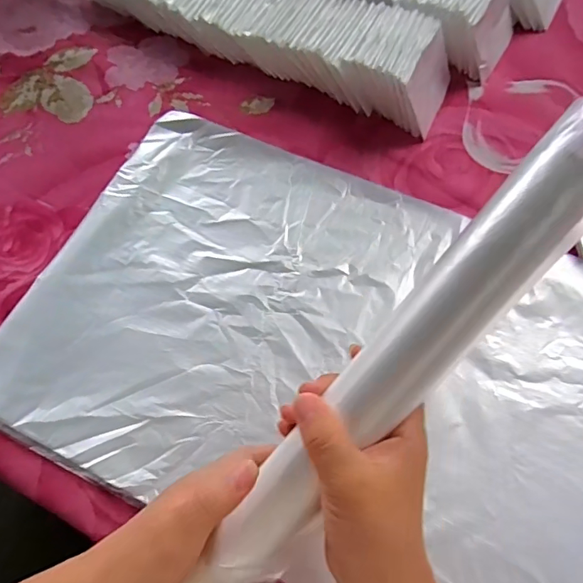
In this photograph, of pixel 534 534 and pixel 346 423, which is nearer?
pixel 346 423

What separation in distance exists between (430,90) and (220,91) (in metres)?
0.207

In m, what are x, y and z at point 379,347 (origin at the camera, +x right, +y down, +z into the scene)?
(0.046, 0.029, 0.242)

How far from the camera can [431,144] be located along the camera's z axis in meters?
0.432

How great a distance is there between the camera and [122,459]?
0.340 metres

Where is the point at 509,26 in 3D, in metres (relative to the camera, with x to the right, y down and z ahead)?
(0.223, -0.270, 0.469)

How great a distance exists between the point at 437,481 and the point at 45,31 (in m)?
0.591

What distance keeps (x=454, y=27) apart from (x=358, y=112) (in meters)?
0.112

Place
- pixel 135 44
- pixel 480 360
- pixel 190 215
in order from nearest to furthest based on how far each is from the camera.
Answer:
1. pixel 480 360
2. pixel 190 215
3. pixel 135 44

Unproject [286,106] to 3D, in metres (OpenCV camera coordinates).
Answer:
(-0.004, -0.184, 0.466)

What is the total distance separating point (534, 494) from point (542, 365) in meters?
0.091

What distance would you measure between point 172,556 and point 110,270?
251 millimetres

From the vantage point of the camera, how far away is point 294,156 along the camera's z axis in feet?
1.413

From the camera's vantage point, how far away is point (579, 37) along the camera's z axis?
0.466 metres

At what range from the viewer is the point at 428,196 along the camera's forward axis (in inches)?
16.23

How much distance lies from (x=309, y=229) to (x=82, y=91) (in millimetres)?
283

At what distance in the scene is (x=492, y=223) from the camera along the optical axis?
0.751ft

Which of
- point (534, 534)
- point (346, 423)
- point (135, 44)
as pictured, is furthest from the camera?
point (135, 44)

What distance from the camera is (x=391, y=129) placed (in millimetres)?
441

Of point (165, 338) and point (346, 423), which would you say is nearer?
point (346, 423)

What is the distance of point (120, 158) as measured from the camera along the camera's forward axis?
449mm

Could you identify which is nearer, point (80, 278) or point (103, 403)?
point (103, 403)

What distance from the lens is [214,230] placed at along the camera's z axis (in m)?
0.412
